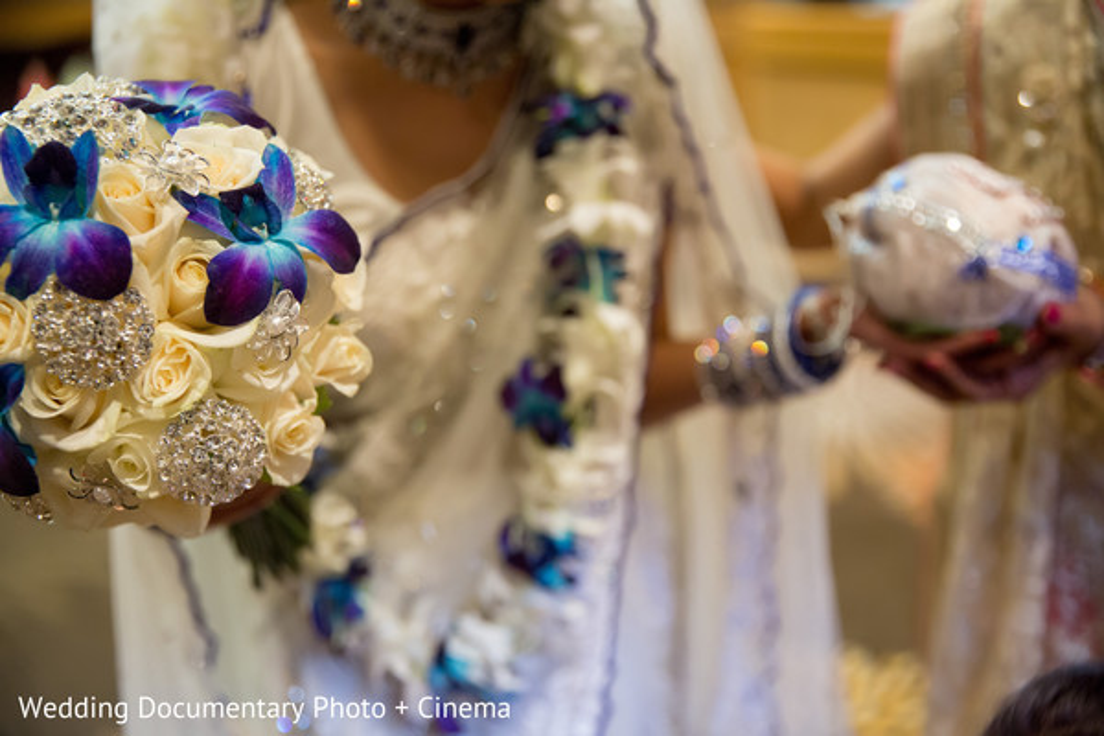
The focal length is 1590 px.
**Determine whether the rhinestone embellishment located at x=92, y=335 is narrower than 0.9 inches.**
No

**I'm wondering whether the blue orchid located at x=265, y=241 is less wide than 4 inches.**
Yes

